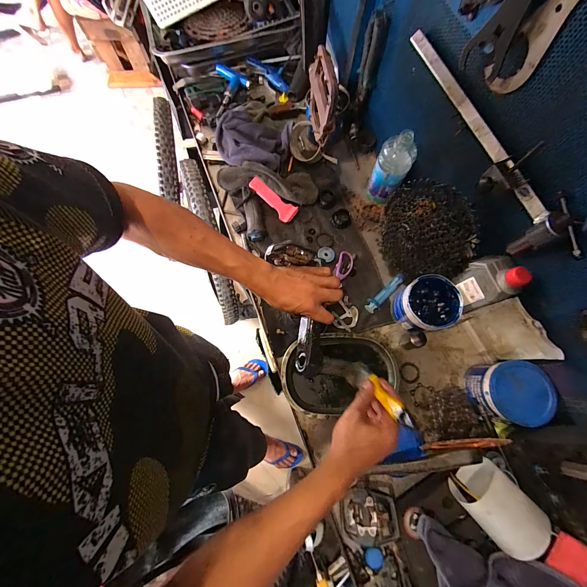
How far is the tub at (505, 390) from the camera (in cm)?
50.1
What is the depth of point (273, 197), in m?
0.61
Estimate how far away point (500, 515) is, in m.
0.38
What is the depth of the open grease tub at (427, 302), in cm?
54.9
